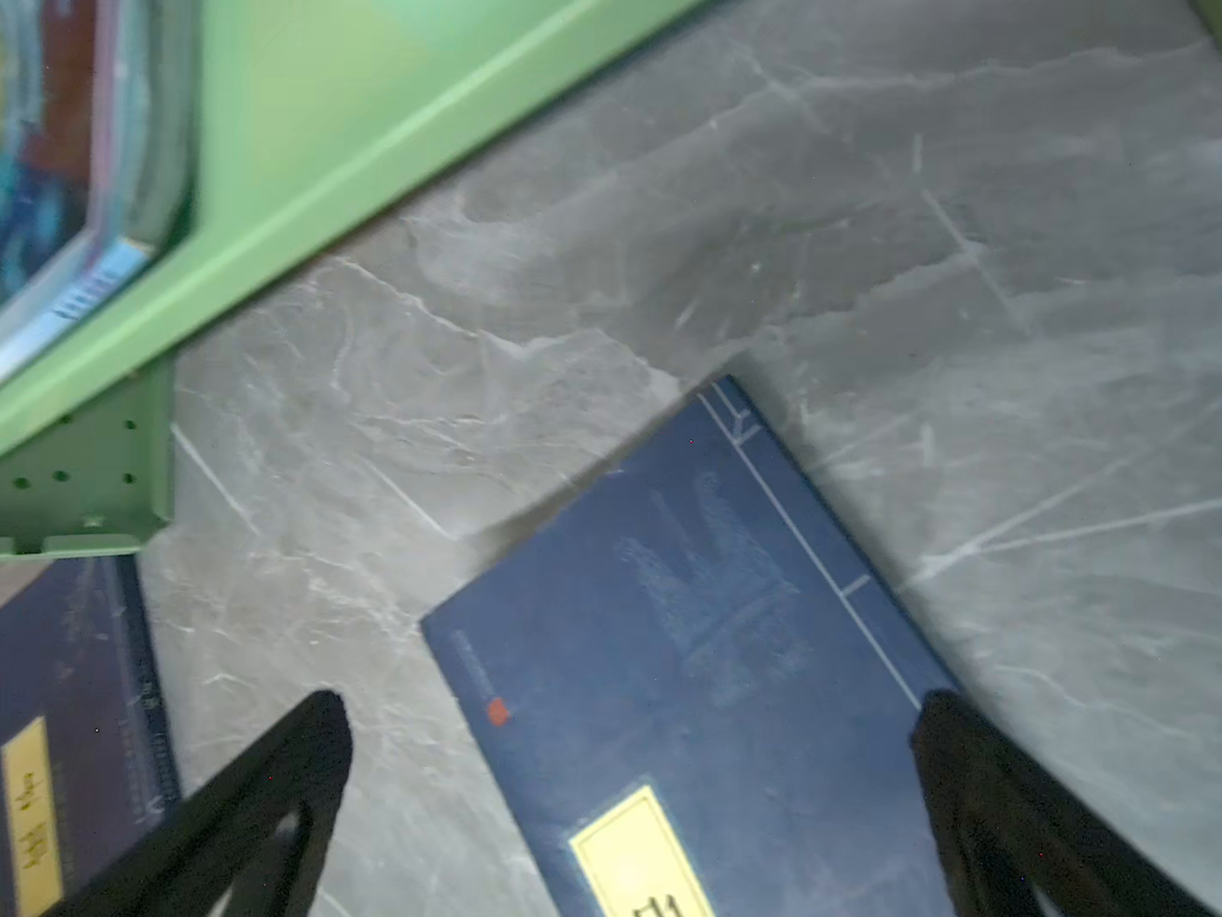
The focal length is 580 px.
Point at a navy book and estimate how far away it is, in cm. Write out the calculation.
Location: (691, 672)
Edge pixels: (537, 864), (897, 605)
Size in pixels = sqrt((897 - 537)^2 + (864 - 605)^2) = 443 px
Actual size: about 13.5 cm
Distance = focal length * actual size / size in pixels = 580 * 13.5 / 443 = 17.7 cm
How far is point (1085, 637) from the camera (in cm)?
14.4
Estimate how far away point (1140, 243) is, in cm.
15.1
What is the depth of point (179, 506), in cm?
33.1
